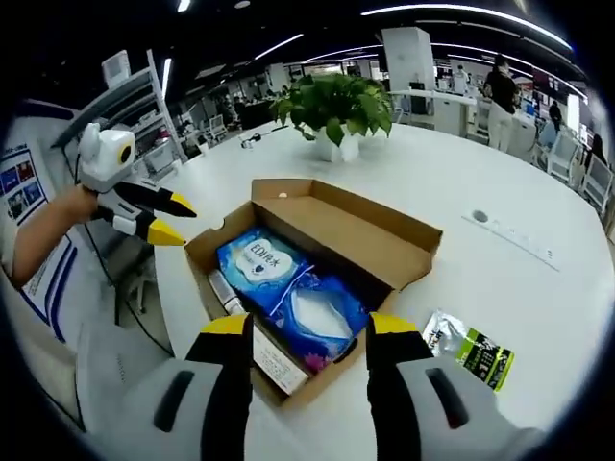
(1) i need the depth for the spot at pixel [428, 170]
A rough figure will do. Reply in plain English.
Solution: About 49 centimeters.
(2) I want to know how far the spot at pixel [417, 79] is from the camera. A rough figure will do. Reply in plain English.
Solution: Maybe 339 centimeters.
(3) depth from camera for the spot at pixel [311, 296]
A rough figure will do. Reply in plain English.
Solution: I'd estimate 23 centimeters.
